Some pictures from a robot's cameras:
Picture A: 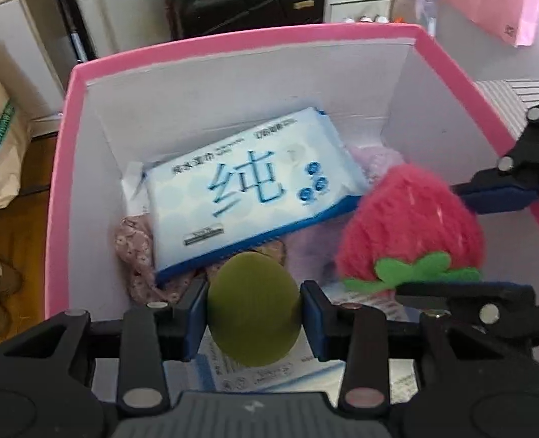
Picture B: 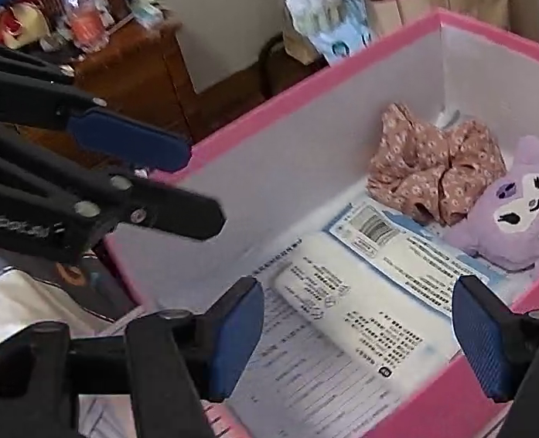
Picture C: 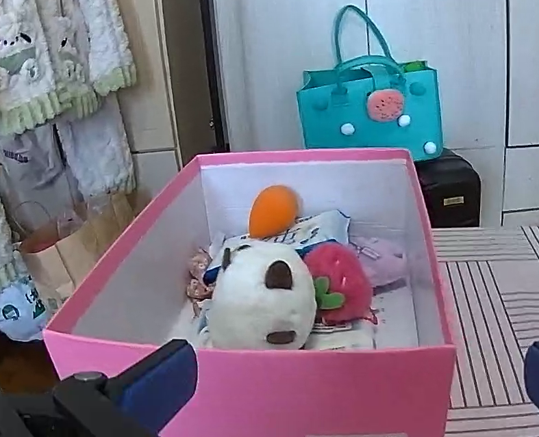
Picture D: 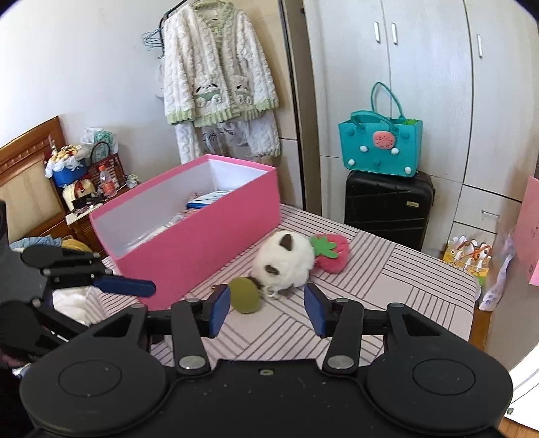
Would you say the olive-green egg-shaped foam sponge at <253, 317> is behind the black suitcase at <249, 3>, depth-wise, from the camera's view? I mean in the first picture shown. No
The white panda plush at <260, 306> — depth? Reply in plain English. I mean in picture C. The depth of the white panda plush at <260, 306> is 12.1 in.
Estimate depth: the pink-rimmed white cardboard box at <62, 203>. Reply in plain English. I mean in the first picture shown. The camera is separated from the pink-rimmed white cardboard box at <62, 203> by 5.3 in.
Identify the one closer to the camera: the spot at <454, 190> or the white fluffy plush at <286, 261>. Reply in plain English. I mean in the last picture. Of the spot at <454, 190> and the white fluffy plush at <286, 261>, the camera is closer to the white fluffy plush at <286, 261>.
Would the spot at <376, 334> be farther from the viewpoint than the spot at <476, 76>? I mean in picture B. No
